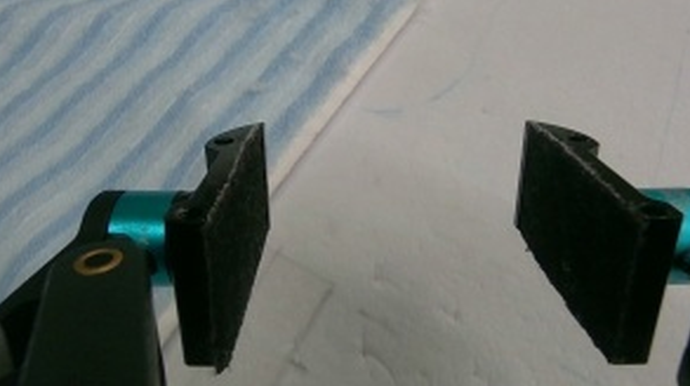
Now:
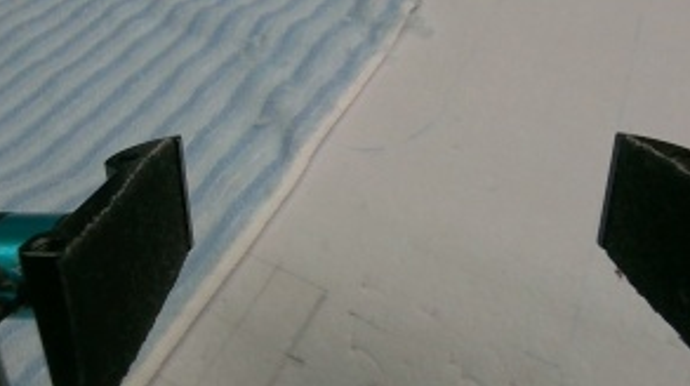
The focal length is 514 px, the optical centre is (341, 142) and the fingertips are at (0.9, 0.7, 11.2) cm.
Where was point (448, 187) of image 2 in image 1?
[477, 162]
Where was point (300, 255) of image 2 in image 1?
[303, 240]
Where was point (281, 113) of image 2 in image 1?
[284, 79]
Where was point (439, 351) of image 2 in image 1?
[461, 361]
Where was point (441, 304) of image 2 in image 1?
[465, 304]
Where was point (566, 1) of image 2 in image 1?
out of view
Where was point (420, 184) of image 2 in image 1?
[445, 160]
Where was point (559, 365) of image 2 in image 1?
[599, 383]
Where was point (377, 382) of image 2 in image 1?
out of view
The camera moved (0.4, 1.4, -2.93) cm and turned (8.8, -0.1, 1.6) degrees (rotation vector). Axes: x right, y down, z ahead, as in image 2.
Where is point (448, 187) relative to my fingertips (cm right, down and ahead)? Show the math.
Same point in image 1: (477, 162)
Lens distortion: small
With the camera's turn undone = (477, 162) rotated by (-8.8, 0.1, -1.6) degrees = (482, 238)
Disparity in y = 238 - 187 = 51 px
Pixels from centre = 238 - 142 = 96 px
Depth = (focal length * move down - pixels from centre * move ahead) / disparity = (514 * 1.4 - 96 * (-2.93)) / 51 = (719.6 - (-281.28)) / 51 = 1000.88 / 51 = 19.6 cm
Right of the camera = (x - centre x) * depth / focal length = (448 - 341) * 19.6 / 514 = 4.1 cm
Down from the camera = (y - centre y) * depth / focal length = (187 - 142) * 19.6 / 514 = 1.7 cm
From the fingertips = (right, down, depth) - fingertips = (4.1, 1.7, 19.6) - (0.9, 0.7, 11.2) = (3.2, 1.0, 8.4) cm
Between the fingers? no
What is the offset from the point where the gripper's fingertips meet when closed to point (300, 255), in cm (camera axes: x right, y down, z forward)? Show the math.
Same point in image 1: (303, 240)
Lens distortion: small
With the camera's turn undone = (303, 240) rotated by (-8.8, 0.1, -1.6) degrees = (306, 326)
Disparity in y = 326 - 255 = 71 px
Pixels from centre = 326 - 142 = 184 px
Depth = (focal length * move down - pixels from centre * move ahead) / disparity = (514 * 1.4 - 184 * (-2.93)) / 71 = (719.6 - (-539.12)) / 71 = 1258.72 / 71 = 17.7 cm
Right of the camera = (x - centre x) * depth / focal length = (300 - 341) * 17.7 / 514 = -1.4 cm
Down from the camera = (y - centre y) * depth / focal length = (255 - 142) * 17.7 / 514 = 3.9 cm
From the fingertips = (right, down, depth) - fingertips = (-1.4, 3.9, 17.7) - (0.9, 0.7, 11.2) = (-2.3, 3.2, 6.5) cm
Between the fingers? no
